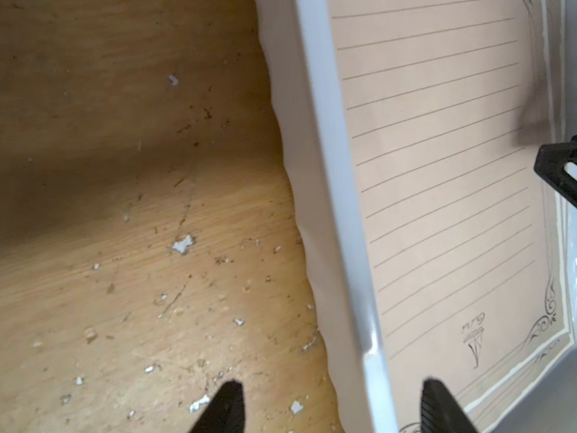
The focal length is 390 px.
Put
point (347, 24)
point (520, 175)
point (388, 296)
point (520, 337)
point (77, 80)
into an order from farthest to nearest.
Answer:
point (520, 337), point (520, 175), point (388, 296), point (347, 24), point (77, 80)

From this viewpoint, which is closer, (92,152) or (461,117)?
(92,152)

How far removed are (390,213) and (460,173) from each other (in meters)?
0.051

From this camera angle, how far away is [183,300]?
15.8cm

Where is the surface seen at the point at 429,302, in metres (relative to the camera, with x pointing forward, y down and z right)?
(0.210, 0.042, 0.076)

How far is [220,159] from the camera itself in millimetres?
153

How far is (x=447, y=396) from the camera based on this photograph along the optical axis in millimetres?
88

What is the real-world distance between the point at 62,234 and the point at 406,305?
0.502ft

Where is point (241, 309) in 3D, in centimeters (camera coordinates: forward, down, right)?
(16.8, 3.5, -1.8)

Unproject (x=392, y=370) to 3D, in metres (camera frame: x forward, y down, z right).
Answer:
(0.205, 0.072, 0.054)

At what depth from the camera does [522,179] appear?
22.8 cm

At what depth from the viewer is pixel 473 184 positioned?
0.687ft

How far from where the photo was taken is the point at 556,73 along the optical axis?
0.730ft

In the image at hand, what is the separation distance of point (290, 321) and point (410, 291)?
6.6 cm

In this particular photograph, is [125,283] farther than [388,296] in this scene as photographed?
No

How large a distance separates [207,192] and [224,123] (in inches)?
0.99

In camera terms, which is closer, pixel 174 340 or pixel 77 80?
pixel 77 80

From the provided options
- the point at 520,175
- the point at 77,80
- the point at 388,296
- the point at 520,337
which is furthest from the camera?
the point at 520,337

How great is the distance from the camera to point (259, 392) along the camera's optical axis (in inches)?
7.04

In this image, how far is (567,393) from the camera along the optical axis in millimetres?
270

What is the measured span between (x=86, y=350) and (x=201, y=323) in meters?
0.038

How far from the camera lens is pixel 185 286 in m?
0.157

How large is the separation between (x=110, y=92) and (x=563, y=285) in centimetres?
29.4
